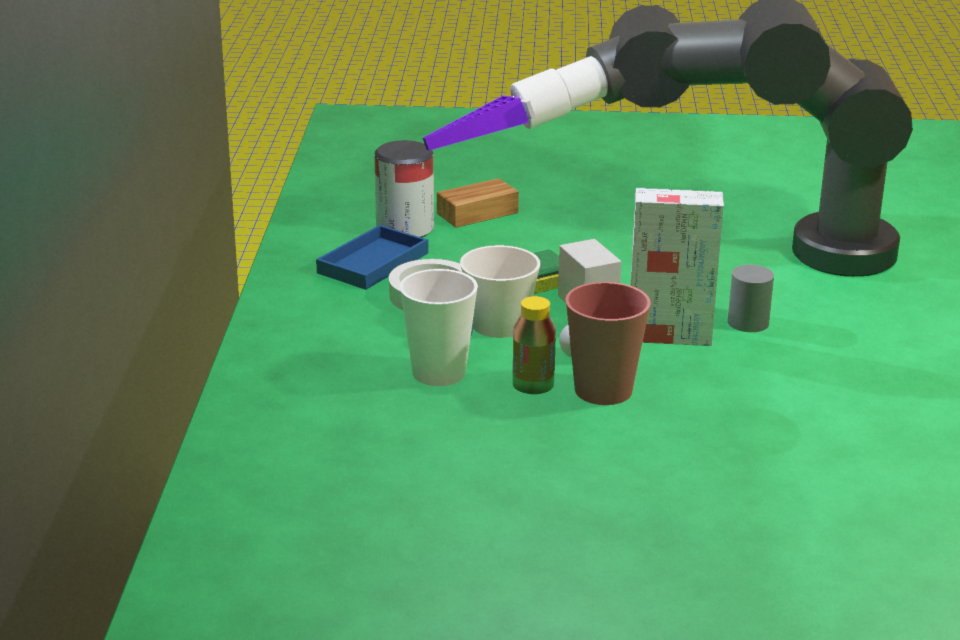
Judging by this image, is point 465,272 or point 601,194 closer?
point 465,272

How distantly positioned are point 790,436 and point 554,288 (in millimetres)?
398

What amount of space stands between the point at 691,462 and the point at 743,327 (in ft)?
0.952

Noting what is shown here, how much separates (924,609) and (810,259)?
0.673 metres

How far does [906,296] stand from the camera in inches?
76.90

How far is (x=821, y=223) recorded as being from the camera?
2020 millimetres

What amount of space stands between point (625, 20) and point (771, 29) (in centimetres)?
24.1

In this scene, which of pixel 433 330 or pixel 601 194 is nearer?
pixel 433 330

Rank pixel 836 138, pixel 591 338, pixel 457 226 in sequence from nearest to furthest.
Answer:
pixel 591 338, pixel 836 138, pixel 457 226

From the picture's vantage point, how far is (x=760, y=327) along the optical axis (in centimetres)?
186.9

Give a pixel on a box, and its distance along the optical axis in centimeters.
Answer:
[677, 262], 179.5 centimeters

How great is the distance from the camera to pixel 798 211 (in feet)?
7.123

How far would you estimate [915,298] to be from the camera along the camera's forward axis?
1.949m

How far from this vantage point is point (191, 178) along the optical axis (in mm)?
2306

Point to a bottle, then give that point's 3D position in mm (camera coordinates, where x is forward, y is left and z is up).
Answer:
(534, 347), at (1715, -57, -29)

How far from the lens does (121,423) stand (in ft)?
6.442

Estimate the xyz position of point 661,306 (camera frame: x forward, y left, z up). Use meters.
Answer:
(1.822, -0.201, 0.015)

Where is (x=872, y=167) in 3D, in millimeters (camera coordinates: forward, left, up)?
(1960, -468, 182)

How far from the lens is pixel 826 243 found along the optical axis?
2.000 m
